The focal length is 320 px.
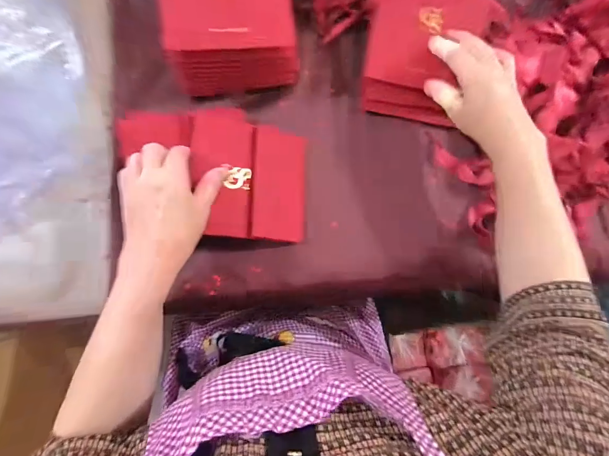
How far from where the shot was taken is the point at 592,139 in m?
0.420

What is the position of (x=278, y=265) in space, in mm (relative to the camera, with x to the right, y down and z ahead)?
(-36, 51, 436)

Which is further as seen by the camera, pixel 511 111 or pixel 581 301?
pixel 511 111

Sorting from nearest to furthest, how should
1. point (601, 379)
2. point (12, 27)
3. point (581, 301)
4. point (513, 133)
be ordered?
point (601, 379), point (581, 301), point (513, 133), point (12, 27)

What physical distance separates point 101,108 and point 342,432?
0.434 m

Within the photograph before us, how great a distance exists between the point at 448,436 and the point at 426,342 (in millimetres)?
733

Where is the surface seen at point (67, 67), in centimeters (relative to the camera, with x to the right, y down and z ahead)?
(-28.0, -18.9, 37.9)

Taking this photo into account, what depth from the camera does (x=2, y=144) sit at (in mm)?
360

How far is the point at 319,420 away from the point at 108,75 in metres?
0.452

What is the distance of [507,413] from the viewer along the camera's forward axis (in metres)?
0.256

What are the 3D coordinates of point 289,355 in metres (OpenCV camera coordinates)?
(-0.015, 0.123, 0.310)

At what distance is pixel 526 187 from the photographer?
13.42 inches

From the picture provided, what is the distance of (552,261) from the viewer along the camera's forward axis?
33.1cm

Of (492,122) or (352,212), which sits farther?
(352,212)

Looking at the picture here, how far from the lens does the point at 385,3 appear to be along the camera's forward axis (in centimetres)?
40.8

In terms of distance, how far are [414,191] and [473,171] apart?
3.16 inches

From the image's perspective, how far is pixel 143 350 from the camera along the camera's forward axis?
307mm

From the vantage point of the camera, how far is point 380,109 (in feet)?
1.417

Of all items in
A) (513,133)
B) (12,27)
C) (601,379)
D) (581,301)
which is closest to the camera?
(601,379)

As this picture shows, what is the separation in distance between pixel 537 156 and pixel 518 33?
0.209 m

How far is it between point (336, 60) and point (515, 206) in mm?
290

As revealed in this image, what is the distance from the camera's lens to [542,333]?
1.021 ft

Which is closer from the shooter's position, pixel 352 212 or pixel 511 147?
pixel 511 147
